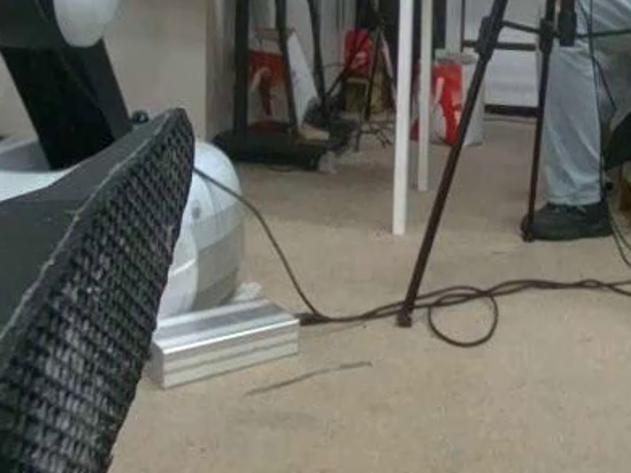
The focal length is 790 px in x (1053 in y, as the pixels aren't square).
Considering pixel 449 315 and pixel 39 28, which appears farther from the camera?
pixel 449 315

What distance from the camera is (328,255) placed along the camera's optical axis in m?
1.842

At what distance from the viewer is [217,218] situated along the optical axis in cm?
147.2

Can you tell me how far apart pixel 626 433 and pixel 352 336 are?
0.519 metres

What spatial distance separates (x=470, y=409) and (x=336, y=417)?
20.2 cm

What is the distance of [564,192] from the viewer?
6.702 ft

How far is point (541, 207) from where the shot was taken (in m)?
2.044

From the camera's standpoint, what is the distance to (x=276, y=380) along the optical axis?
4.316 feet

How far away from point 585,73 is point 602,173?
0.236 meters

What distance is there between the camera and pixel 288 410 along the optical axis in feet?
4.023

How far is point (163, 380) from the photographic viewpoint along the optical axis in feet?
4.254

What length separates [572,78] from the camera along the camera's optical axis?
197.0cm

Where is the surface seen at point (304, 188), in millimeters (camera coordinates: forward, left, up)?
(2362, 25, 109)

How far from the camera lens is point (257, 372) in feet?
4.402

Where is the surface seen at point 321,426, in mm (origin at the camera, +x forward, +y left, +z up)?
(1174, -15, -203)

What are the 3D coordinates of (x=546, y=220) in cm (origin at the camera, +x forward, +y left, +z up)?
(197.8, -59.7, 2.8)

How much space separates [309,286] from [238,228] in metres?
0.205

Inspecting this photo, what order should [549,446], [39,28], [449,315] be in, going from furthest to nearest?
[449,315]
[39,28]
[549,446]

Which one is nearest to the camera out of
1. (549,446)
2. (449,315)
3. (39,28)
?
(549,446)

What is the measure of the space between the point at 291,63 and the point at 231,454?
1940mm

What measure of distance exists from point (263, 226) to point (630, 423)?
108.5 centimetres
